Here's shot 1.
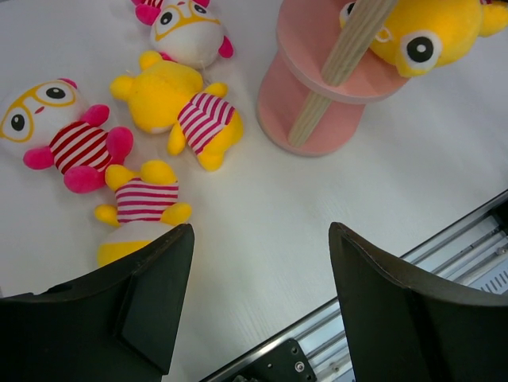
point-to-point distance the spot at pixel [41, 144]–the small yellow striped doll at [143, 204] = 0.161 meters
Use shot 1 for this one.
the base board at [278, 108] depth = 0.512 meters
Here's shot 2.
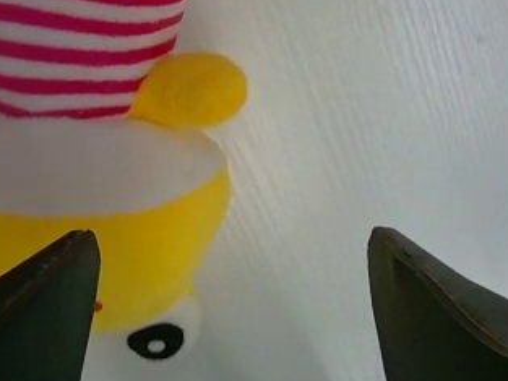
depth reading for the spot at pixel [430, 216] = 0.332 meters
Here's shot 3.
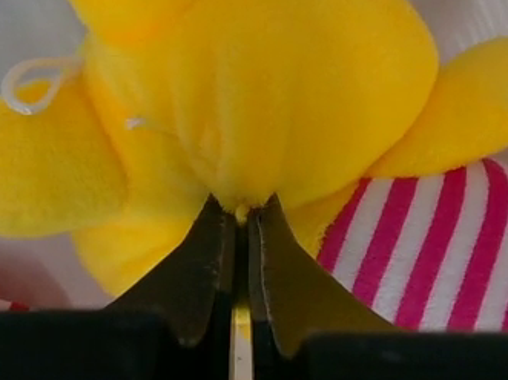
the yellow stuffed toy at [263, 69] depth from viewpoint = 0.126 meters
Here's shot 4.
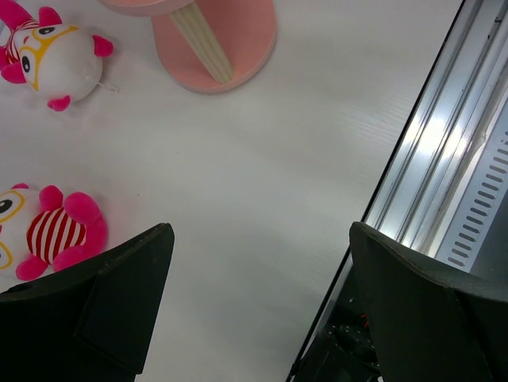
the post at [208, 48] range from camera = 0.345 meters
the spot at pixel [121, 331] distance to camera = 0.096 meters
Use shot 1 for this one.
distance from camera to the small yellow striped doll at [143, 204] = 0.409 meters
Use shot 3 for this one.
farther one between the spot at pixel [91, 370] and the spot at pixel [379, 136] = The spot at pixel [379, 136]
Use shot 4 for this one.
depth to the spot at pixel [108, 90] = 0.491 meters
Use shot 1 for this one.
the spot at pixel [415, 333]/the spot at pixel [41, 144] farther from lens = The spot at pixel [41, 144]
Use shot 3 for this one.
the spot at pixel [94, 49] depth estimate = 0.133 meters
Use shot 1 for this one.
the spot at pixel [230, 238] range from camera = 0.474 meters
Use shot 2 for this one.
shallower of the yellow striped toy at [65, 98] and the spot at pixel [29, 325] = The spot at pixel [29, 325]
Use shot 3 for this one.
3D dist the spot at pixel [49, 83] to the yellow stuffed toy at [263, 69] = 0.050 meters
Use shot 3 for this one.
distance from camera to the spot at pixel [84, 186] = 0.139 meters
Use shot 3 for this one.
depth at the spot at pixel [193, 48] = 0.125 meters
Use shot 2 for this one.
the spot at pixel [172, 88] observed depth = 0.228 meters
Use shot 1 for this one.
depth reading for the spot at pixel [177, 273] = 0.123 meters
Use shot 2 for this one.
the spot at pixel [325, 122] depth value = 0.306 meters
